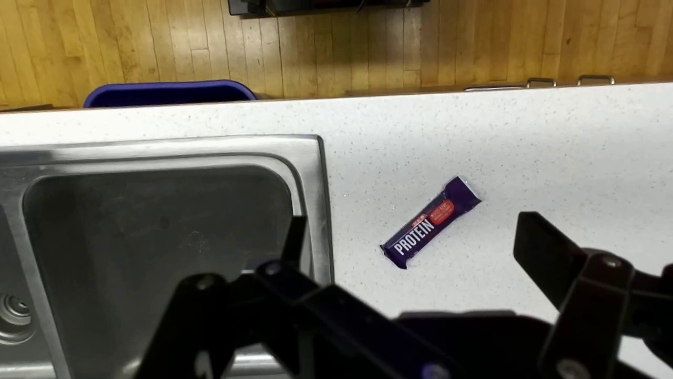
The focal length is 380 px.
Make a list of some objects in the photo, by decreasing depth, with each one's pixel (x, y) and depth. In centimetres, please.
blue plastic bin: [134, 94], 82.1 cm
stainless steel sink: [97, 241], 64.6 cm
purple protein bar: [456, 199], 49.0 cm
black metal object: [312, 330], 9.0 cm

